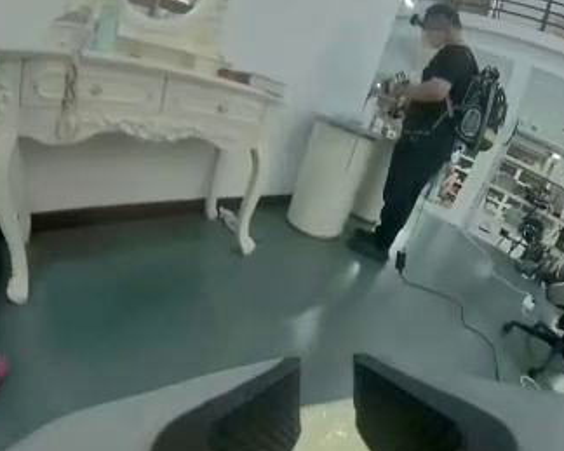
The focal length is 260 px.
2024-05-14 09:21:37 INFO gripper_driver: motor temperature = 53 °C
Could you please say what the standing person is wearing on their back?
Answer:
There is a backpack on the person's back.
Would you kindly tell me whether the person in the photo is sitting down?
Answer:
No, the person is standing.
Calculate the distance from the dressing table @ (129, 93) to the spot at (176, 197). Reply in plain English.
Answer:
Around 30.1 in.
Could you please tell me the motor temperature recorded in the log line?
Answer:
The recorded motor temperature is 53 °C.
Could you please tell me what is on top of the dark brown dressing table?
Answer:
The dressing table is actually white or cream rather than dark brown, and it has a mirror and some small items on top.
